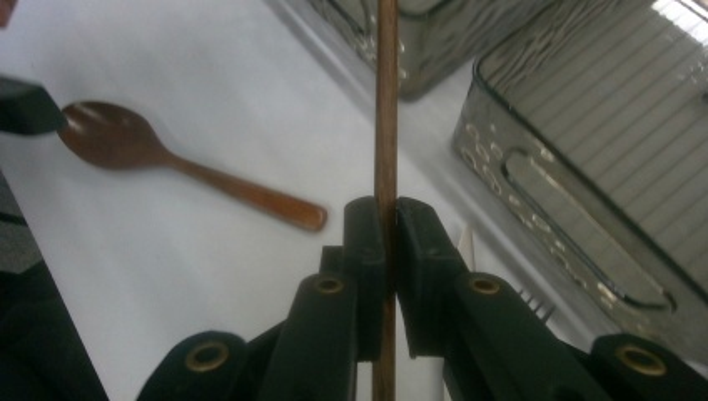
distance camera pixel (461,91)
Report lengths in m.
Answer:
~0.223 meters
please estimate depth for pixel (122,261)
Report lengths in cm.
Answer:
~21.9 centimeters
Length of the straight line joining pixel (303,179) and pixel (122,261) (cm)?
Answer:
~12.1 centimeters
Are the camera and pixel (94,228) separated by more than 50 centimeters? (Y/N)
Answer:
N
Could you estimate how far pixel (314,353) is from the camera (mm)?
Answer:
~52 millimeters
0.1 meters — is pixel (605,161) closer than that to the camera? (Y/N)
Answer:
N
